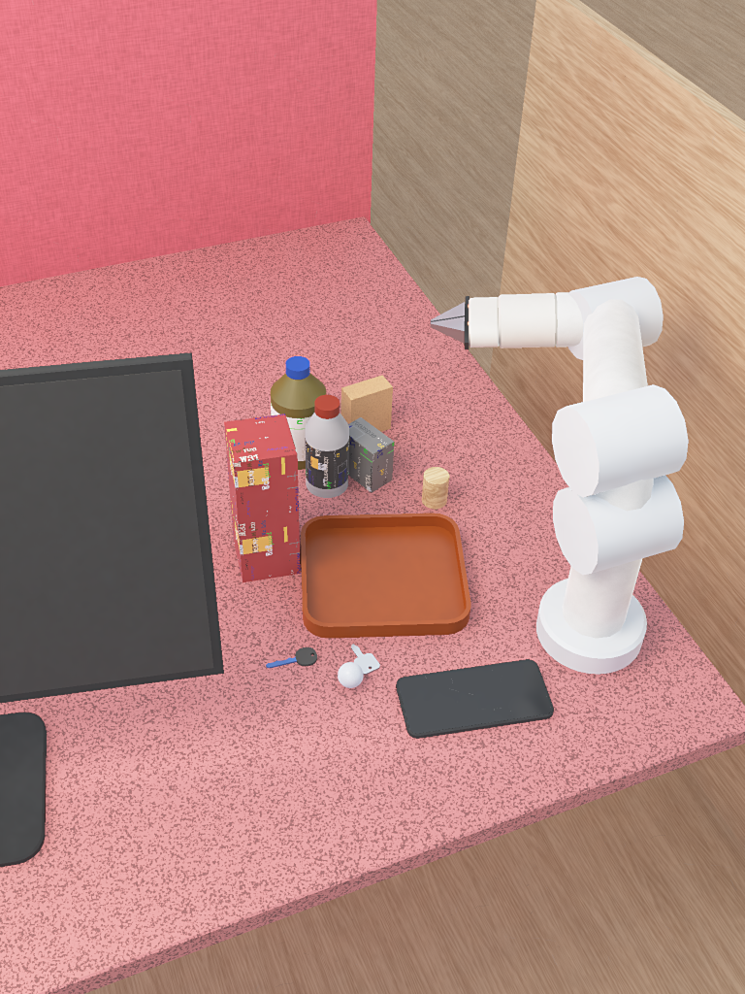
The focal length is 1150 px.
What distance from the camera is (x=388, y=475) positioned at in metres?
1.456

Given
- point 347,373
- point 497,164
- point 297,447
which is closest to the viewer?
point 297,447

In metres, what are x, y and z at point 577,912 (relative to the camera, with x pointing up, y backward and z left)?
(-0.645, -1.789, -0.319)

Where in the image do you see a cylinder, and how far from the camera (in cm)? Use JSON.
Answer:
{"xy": [435, 487], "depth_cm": 140.9}

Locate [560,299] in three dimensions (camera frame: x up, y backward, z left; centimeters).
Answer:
(25.3, -147.7, -24.1)

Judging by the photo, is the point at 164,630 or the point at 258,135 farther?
the point at 258,135

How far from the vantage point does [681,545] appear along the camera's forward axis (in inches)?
71.71

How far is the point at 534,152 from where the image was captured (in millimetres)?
1938

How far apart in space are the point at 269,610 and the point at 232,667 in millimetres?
89

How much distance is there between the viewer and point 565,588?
1299 mm

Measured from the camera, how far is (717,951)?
1.751 m

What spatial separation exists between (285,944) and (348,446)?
81.3 centimetres

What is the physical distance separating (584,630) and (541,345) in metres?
0.423

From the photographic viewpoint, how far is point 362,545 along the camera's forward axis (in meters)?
1.383

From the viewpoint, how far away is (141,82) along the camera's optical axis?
1632mm

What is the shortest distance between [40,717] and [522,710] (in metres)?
0.500

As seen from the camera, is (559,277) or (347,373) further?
(559,277)

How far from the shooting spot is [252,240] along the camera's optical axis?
6.133 ft
